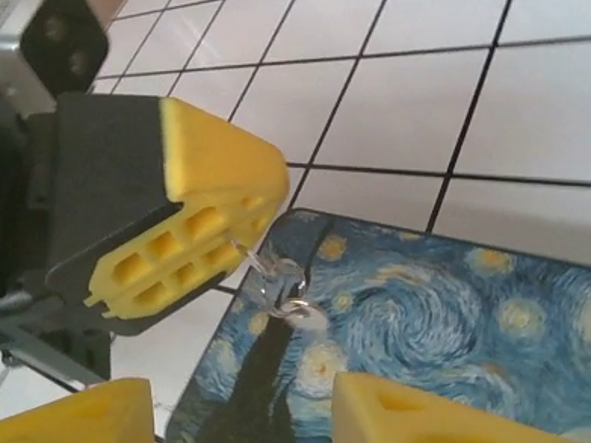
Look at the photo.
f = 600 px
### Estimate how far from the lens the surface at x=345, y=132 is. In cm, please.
It's about 41.5 cm away.

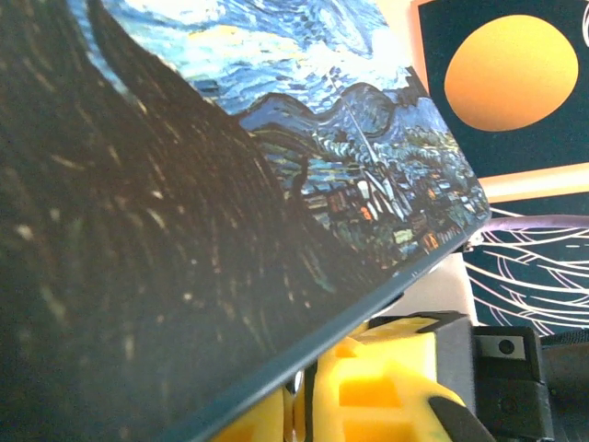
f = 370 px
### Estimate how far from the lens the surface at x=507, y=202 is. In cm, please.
It's about 57.2 cm away.

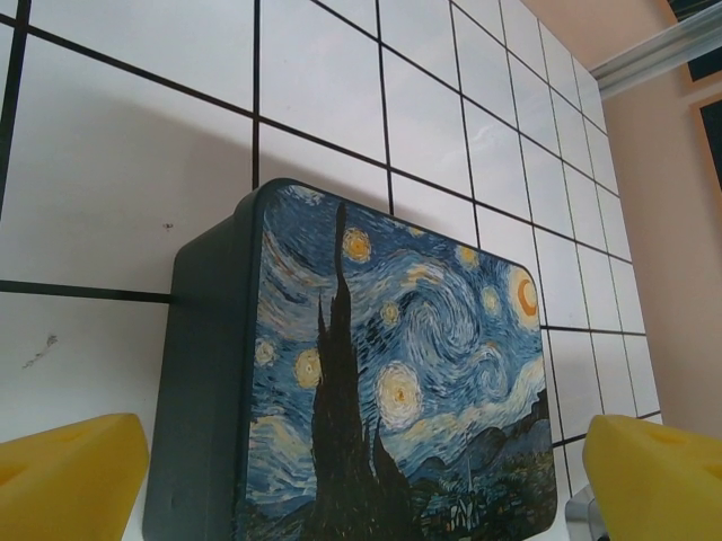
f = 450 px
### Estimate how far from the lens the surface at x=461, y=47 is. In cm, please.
It's about 40.6 cm away.

